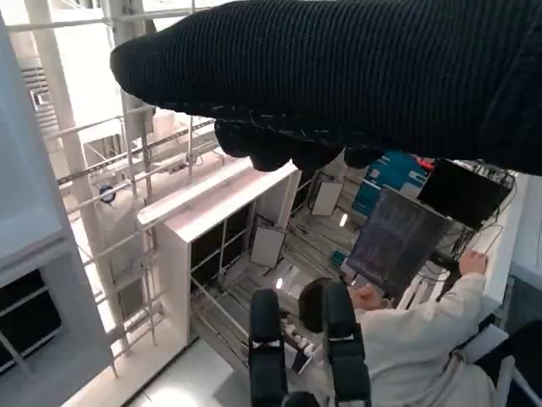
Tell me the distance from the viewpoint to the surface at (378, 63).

~6.3 centimeters.

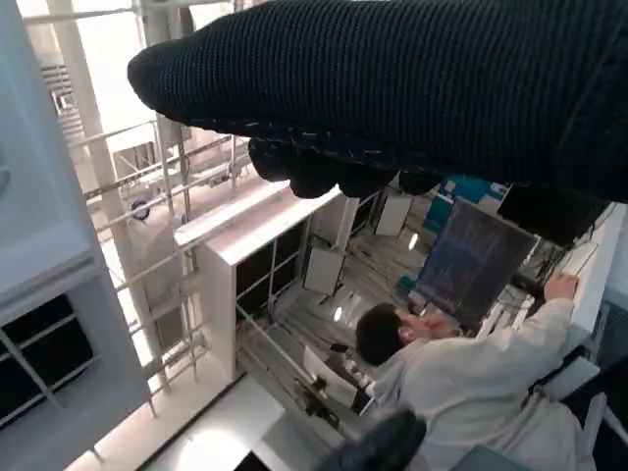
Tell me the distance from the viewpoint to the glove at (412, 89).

~6.3 centimeters.

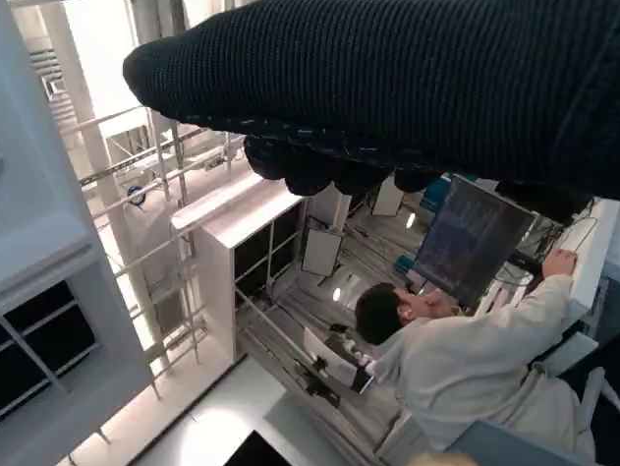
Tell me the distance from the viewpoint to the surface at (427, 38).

~6.1 centimeters.

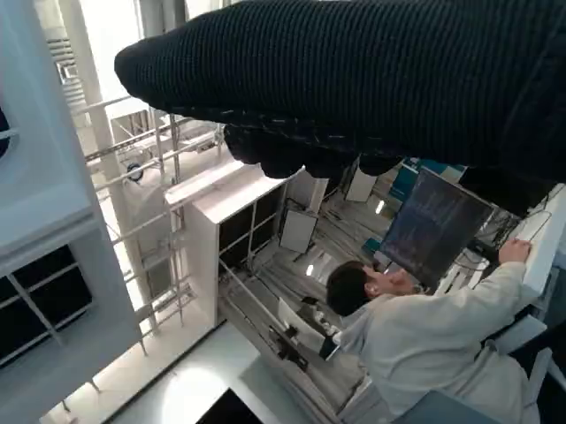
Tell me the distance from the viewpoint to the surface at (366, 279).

~126.0 centimeters.

